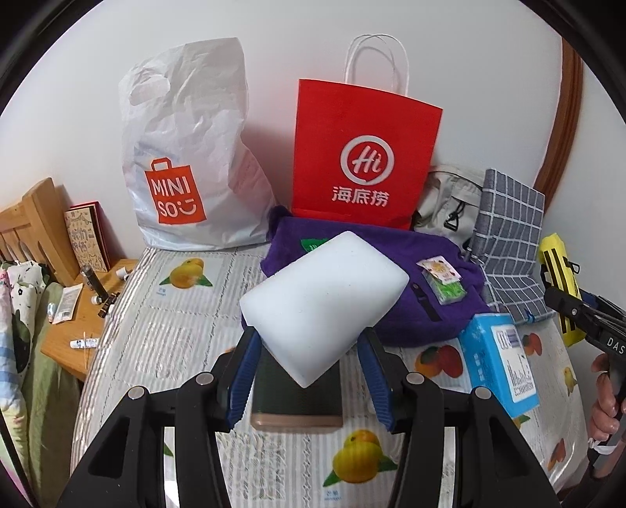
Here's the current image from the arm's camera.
object width the white sponge block at (x=309, y=313) ... 2.0 inches
